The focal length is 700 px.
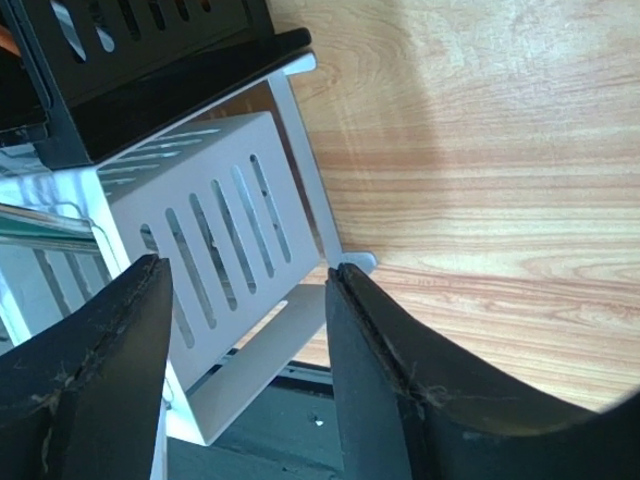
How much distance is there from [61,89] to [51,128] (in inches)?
0.50

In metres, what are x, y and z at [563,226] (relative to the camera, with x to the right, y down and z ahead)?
(0.094, -0.006, 0.285)

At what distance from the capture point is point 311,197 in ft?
1.09

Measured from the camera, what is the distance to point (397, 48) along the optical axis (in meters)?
0.28

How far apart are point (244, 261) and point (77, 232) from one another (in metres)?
0.08

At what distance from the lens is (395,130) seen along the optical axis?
0.30m

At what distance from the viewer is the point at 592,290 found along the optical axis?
0.29 m

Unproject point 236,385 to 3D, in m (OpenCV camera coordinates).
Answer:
(-0.033, 0.056, 0.274)

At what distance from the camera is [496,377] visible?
0.284ft

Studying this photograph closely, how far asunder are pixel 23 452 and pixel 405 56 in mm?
251

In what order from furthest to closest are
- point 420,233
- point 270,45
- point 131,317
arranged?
point 420,233 > point 270,45 > point 131,317

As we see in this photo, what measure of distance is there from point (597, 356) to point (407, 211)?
97 millimetres

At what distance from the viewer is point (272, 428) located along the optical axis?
45.2cm

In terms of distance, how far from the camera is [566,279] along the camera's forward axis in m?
0.30

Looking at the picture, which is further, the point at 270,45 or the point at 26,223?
the point at 270,45

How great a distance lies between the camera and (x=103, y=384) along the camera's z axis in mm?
84

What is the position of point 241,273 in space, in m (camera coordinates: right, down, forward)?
(-0.032, 0.013, 0.282)

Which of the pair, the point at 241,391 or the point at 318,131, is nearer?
the point at 241,391

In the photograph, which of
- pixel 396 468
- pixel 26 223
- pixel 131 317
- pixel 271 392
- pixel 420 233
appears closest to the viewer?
pixel 396 468

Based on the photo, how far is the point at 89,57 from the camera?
21.7 cm

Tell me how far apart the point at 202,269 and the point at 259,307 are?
0.04 meters

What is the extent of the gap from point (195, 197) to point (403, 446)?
7.95 inches

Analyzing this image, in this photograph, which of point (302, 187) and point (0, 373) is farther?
point (302, 187)
